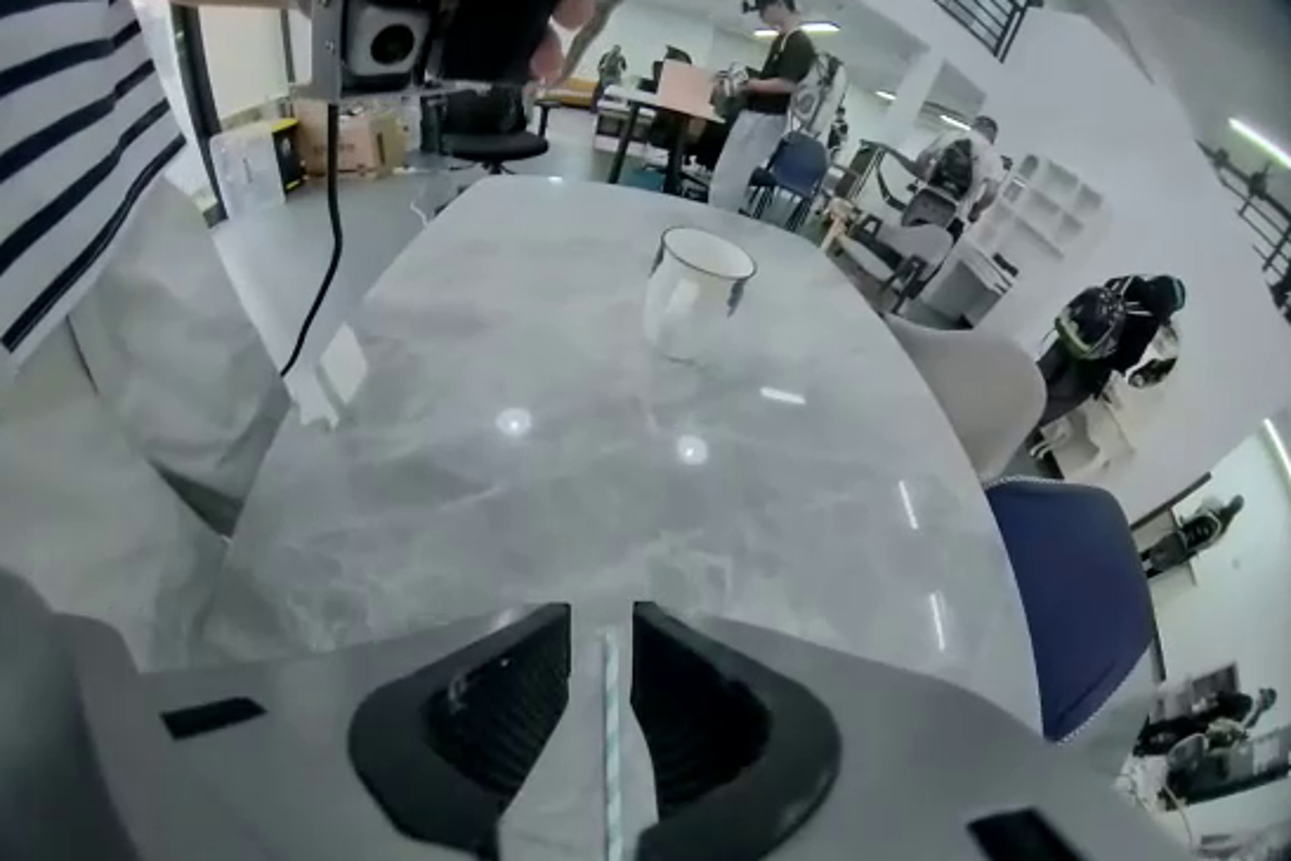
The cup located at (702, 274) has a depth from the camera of 22.6 cm.
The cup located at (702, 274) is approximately 6.6 cm in width.
